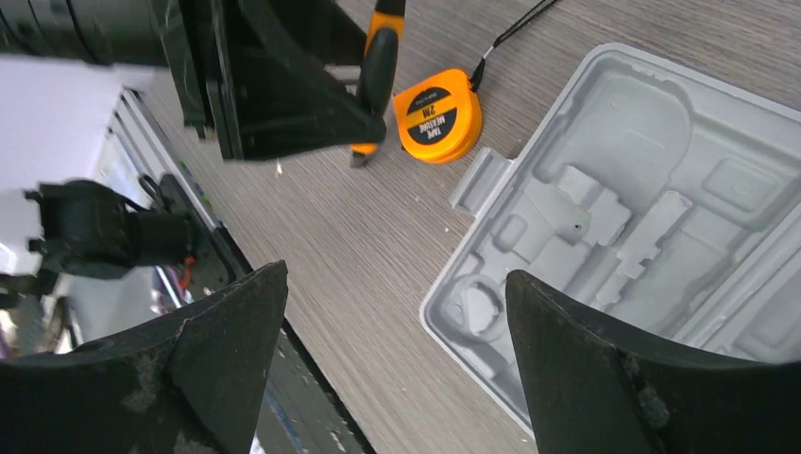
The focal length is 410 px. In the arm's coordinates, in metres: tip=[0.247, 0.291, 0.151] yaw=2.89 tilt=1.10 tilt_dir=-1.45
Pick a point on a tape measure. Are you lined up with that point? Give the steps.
Tape measure: at (437, 106)
Going straight down, the gripper lands at: (520, 273)
Offset right in the picture: about -0.047 m
Offset up in the picture: about 0.113 m
Picture right, in the arm's axes = (cos(yaw), sin(yaw)) = (cos(2.89), sin(2.89)) = (-0.969, 0.249)
Picture up, in the arm's axes = (-sin(yaw), cos(yaw)) = (-0.249, -0.969)
Move = offset right * picture right + offset up * picture up = -0.047 * (-0.969, 0.249) + 0.113 * (-0.249, -0.969) = (0.017, -0.121) m
Target = tip + move = (0.247, 0.291) + (0.017, -0.121) = (0.264, 0.170) m
Distance to move = sqrt(0.017^2 + (-0.121)^2) = 0.122 m
Lined up (within 0.02 m)? 0.122 >= 0.02, so no
